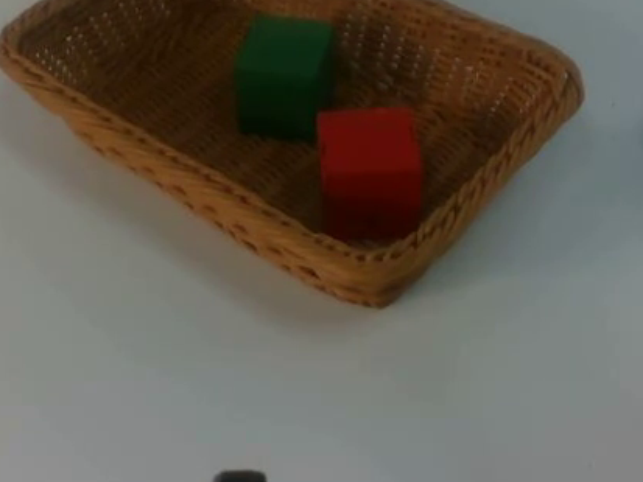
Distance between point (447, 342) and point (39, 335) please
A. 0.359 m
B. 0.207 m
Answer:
B
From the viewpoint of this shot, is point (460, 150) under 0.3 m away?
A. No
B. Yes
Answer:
A
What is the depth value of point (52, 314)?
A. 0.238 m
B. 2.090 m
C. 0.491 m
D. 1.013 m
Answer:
C
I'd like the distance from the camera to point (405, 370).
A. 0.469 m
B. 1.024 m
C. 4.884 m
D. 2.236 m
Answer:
A
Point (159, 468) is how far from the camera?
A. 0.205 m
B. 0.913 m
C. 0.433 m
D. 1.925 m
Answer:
C
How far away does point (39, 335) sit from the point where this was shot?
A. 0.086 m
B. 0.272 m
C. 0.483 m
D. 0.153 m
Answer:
C
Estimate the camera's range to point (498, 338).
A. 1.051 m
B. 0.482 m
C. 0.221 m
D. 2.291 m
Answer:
B
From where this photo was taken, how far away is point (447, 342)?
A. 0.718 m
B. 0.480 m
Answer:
B
